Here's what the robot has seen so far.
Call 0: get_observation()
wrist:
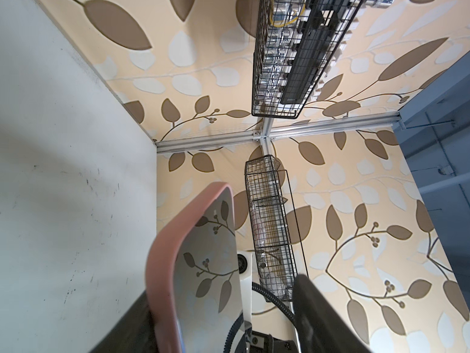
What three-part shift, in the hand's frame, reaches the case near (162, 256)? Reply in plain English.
The end effector reaches the case near (162, 256) with its fingertips after moving 0.024 meters to the left, 0.029 meters up and 0.009 meters back.

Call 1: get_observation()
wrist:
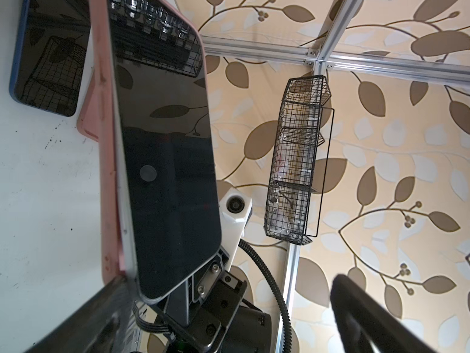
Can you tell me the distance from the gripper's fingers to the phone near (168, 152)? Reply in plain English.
The phone near (168, 152) is located 0.070 meters from the end effector's fingertips.

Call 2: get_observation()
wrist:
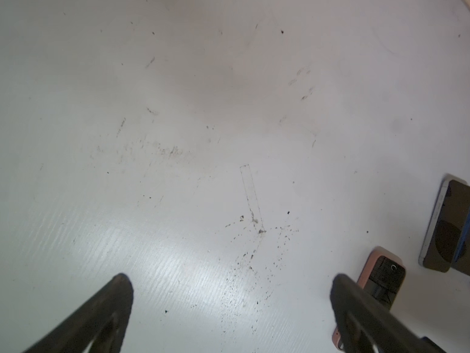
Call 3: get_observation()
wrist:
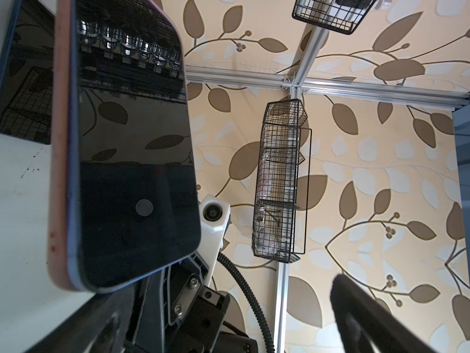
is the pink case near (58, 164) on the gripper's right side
No

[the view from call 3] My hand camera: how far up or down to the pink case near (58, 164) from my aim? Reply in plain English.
In the wrist camera image, the vertical offset of the pink case near (58, 164) from the gripper's pointing line is 0.059 meters up.

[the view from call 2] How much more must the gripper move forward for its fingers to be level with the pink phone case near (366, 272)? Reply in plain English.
The forward distance from the fingertips along the approach axis to the pink phone case near (366, 272) is 0.146 meters.

